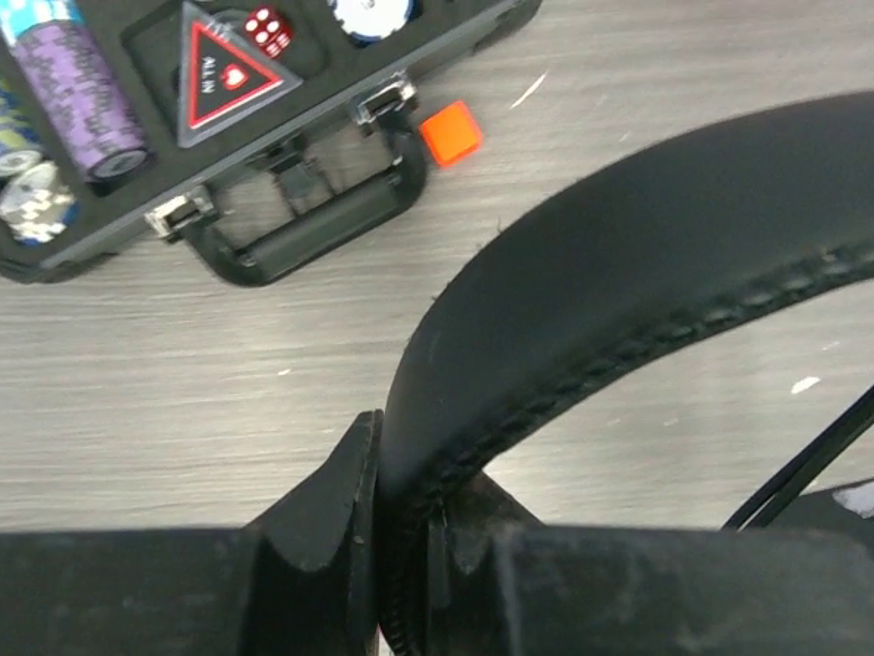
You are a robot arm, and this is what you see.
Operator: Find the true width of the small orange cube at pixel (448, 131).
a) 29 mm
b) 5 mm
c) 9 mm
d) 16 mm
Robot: a
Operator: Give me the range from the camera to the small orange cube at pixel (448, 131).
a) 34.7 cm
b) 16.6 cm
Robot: a
